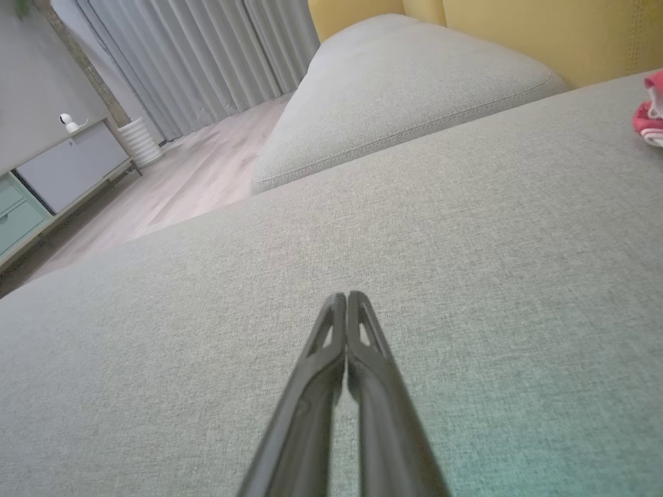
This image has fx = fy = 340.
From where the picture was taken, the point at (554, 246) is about 0.18 m away.
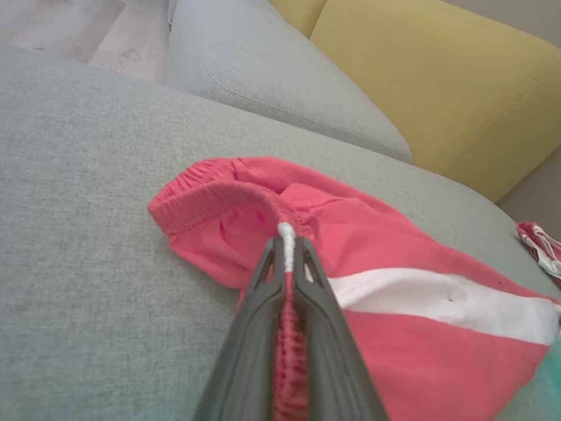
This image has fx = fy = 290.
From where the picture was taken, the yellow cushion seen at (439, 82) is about 0.75 m away.
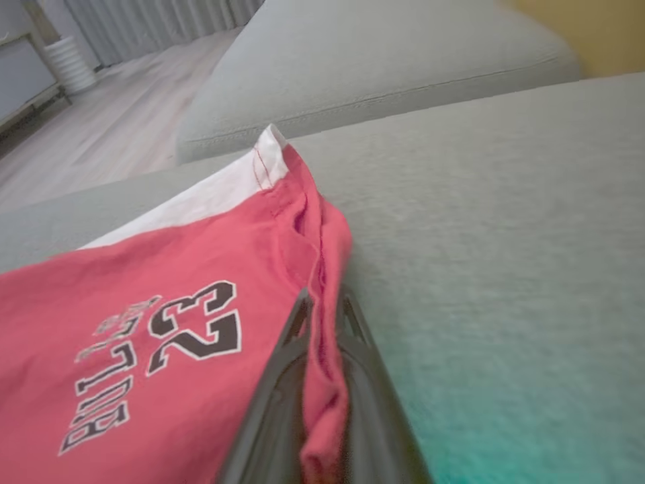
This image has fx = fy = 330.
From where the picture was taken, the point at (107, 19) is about 3.03 m away.
